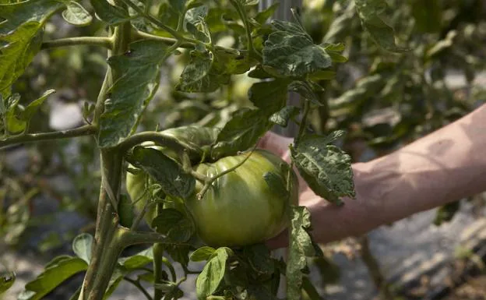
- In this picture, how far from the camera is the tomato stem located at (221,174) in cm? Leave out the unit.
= 90.0
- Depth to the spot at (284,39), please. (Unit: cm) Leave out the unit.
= 84.5
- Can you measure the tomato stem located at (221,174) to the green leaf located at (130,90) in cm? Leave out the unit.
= 13.0
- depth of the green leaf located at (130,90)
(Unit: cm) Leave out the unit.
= 81.7
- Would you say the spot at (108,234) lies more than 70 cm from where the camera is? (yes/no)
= yes
